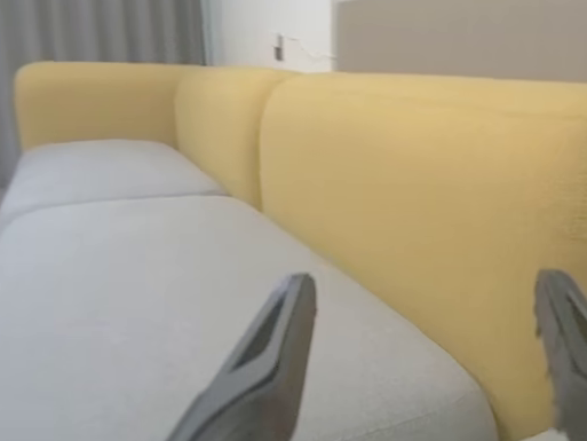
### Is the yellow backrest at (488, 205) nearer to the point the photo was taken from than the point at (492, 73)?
yes

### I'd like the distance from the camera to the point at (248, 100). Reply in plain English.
From where the picture was taken, the point at (248, 100) is about 1.62 meters away.

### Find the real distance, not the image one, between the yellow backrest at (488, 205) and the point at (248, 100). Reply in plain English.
Between the yellow backrest at (488, 205) and the point at (248, 100), the distance is 1.07 meters.

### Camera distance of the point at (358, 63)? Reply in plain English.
The point at (358, 63) has a depth from the camera of 1.67 meters.

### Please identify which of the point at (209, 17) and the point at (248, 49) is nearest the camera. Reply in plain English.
Measured from the camera, the closer of the point at (209, 17) and the point at (248, 49) is the point at (248, 49).

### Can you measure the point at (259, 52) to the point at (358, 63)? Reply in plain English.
The straight-line distance between the point at (259, 52) and the point at (358, 63) is 0.94 meters.

